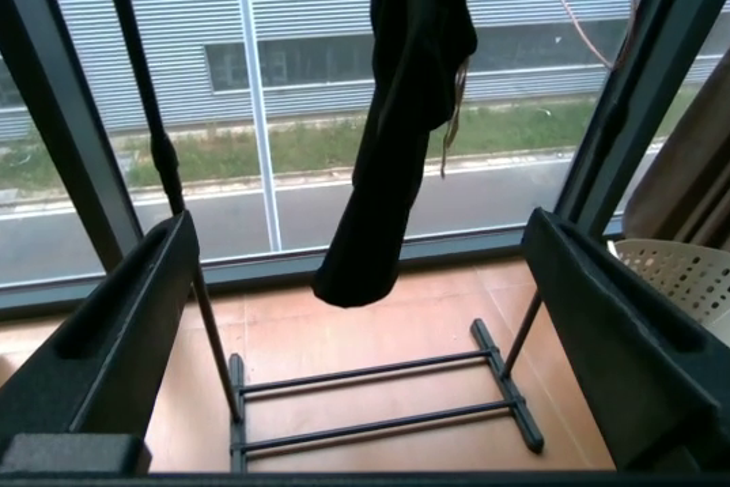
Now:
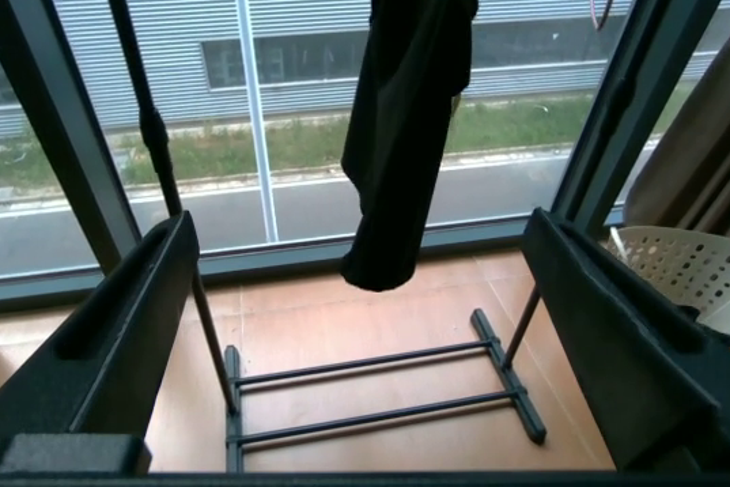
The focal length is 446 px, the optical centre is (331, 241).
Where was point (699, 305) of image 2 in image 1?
[696, 316]
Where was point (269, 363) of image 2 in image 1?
[273, 372]
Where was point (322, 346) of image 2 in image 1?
[325, 354]
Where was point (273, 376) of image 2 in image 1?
[277, 384]
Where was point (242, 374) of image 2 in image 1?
[246, 382]
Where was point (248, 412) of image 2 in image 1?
[251, 420]
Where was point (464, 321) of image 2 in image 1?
[464, 331]
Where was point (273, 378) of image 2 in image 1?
[277, 387]
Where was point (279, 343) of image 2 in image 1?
[282, 351]
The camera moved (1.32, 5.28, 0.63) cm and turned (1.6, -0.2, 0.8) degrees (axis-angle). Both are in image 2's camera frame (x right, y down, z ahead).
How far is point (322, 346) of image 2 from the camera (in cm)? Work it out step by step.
Same point in image 1: (325, 354)
Lens distortion: small
Corrected for the turn = (325, 354) rotated by (-1.6, 0.2, -0.8) degrees = (328, 367)
Shift in y = 367 - 346 = 21 px
Pixels from centre = 367 - 241 = 126 px
Depth = (focal length × move down - pixels from centre × move ahead) / shift = (446 × 5.28 - 126 × 0.63) / 21 = (2354.88 - 79.38) / 21 = 2275.5 / 21 = 108.4 cm
